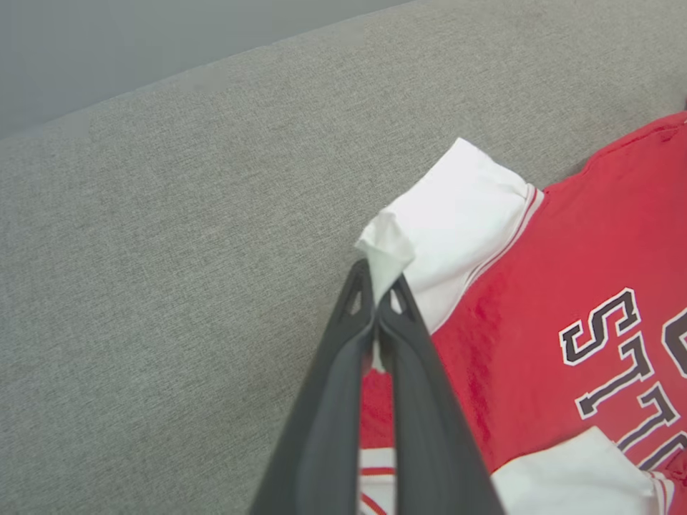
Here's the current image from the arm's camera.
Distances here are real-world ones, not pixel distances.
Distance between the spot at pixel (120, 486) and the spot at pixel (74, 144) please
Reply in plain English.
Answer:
That's roughly 224 mm.
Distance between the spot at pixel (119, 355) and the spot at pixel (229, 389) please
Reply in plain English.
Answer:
That's roughly 65 mm.
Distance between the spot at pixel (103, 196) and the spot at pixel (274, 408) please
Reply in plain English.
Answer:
That's roughly 175 mm.
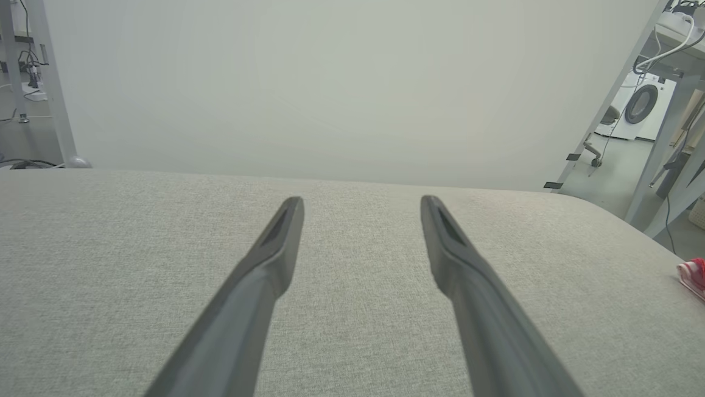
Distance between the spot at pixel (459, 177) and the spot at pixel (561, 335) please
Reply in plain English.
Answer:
That's roughly 542 mm.
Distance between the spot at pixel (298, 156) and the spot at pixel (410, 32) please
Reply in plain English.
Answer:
That's roughly 339 mm.
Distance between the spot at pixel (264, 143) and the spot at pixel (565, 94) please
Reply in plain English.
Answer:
That's roughly 717 mm.
